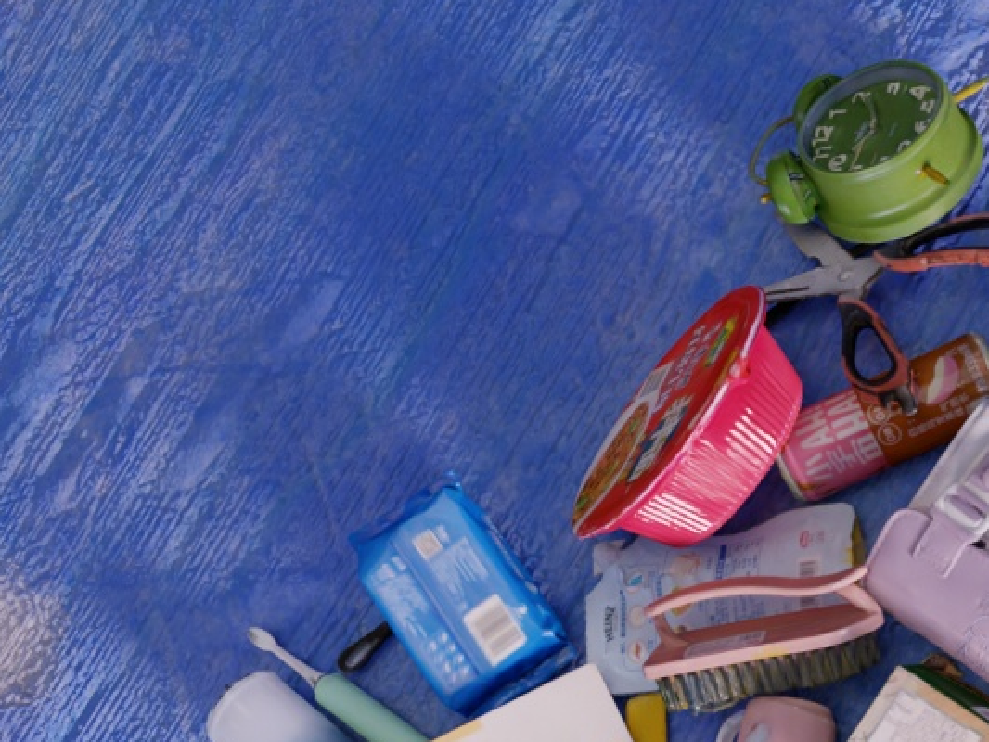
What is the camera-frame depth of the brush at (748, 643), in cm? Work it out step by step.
Opposite edges: (642, 666), (881, 608)
Real size parallel to the image plane ≈ 14.8 cm
Size in the image = √((881 - 642)² + (666 - 608)²) = 246 px
Focal length ≈ 1700 px
Depth = focal length × real size / size in the image = 1700 × 14.8 / 246 = 102.3 cm
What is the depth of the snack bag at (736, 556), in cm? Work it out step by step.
Opposite edges: (584, 612), (864, 559)
Real size parallel to the image plane ≈ 18.4 cm
Size in the image = √((864 - 584)² + (612 - 559)²) = 285 px
Depth = focal length × real size / size in the image = 1700 × 18.4 / 285 = 109.8 cm
